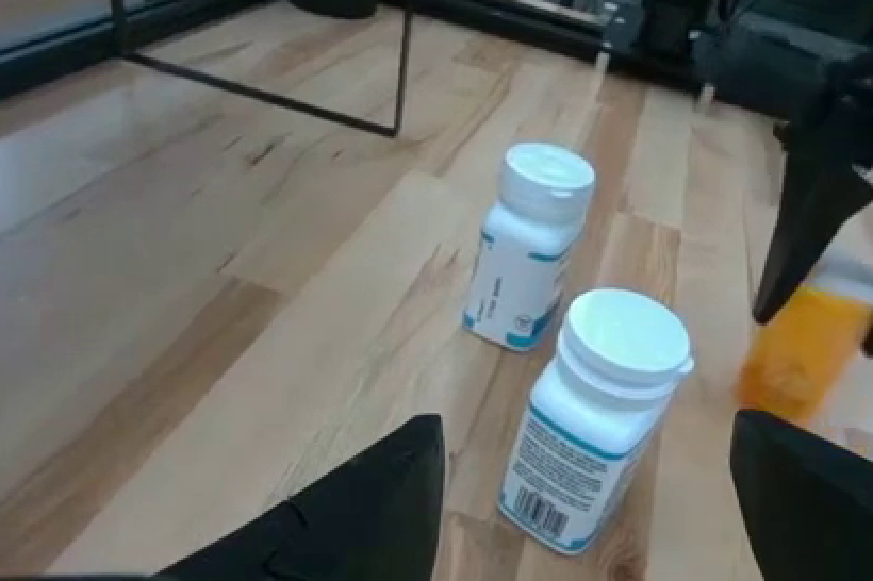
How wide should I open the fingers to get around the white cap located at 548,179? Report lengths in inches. 1.4
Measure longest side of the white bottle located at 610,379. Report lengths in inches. 3.6
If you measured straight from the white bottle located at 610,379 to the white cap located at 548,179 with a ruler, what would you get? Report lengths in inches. 4.3
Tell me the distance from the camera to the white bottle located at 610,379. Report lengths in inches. 7.9
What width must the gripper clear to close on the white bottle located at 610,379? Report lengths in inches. 1.5
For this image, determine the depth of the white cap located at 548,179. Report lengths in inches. 11.0
